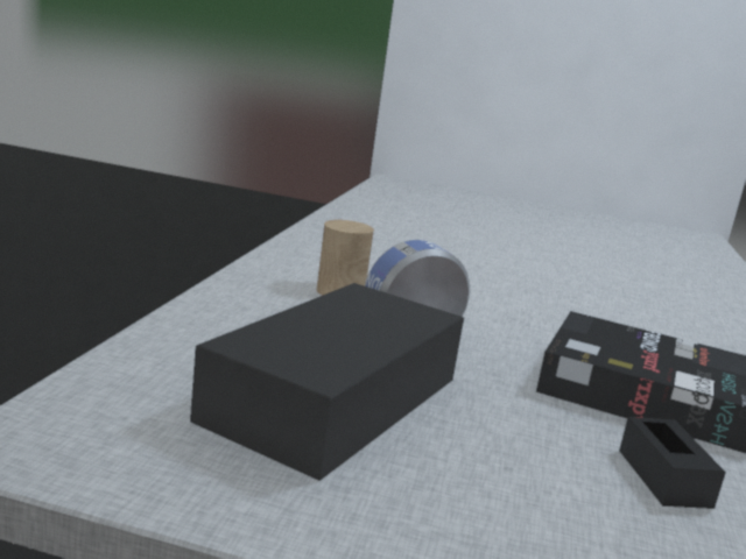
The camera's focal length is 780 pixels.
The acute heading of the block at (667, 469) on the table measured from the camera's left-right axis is 83 deg.
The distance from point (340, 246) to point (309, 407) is 0.302m.
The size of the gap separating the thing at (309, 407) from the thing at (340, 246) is 0.102m.
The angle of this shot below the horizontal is 18 deg.
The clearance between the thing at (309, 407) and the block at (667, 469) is 0.130m.
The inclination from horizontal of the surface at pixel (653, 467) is 90 deg.
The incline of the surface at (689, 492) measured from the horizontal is 90 deg.
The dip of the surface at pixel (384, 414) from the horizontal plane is 90 deg.
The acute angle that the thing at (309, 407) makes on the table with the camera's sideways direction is 60 deg.
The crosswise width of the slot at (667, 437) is 0.017m.
